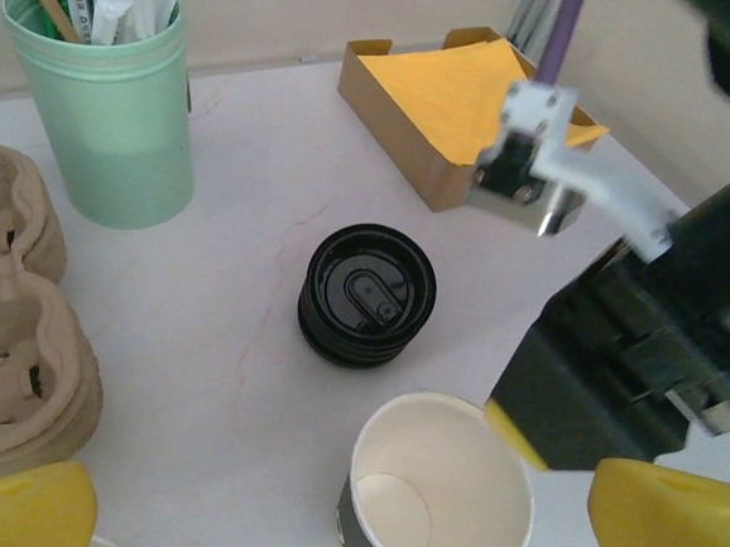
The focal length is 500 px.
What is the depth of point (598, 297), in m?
0.164
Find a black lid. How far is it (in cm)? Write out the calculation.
Pixel: (366, 297)
Endpoints: (325, 355), (405, 235)
Size in pixels = sqrt((405 - 325)**2 + (355 - 235)**2) = 144 px
Actual size ~ 10.3 cm
Depth = focal length * actual size / size in pixels = 500 * 10.3 / 144 = 35.8 cm
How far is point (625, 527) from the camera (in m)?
0.084
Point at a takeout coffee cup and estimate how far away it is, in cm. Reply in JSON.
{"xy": [435, 505], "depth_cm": 30.0}
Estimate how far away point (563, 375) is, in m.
0.172
